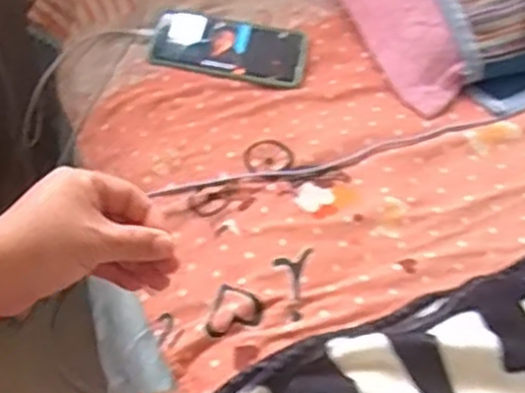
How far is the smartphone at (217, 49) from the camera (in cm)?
83.8
